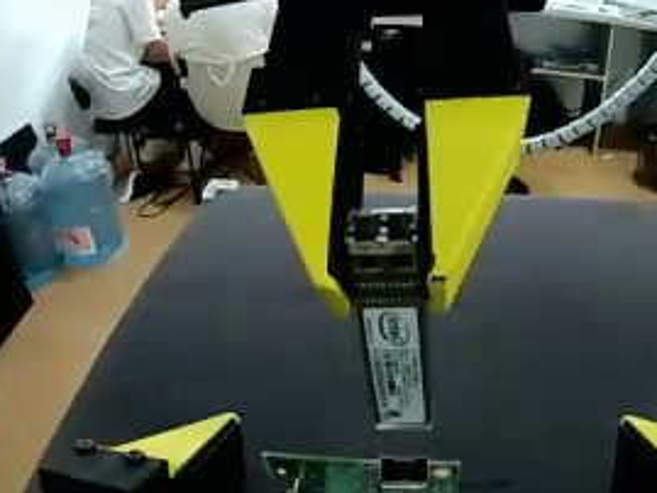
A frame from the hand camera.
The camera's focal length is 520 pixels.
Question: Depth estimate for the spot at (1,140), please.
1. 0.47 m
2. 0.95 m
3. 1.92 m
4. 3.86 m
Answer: 3.

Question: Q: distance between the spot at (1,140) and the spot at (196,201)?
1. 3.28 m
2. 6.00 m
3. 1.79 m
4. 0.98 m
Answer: 4.

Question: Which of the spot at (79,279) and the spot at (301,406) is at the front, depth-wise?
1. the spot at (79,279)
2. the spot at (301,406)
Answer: 2.

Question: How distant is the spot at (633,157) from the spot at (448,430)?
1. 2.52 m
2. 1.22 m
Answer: 1.

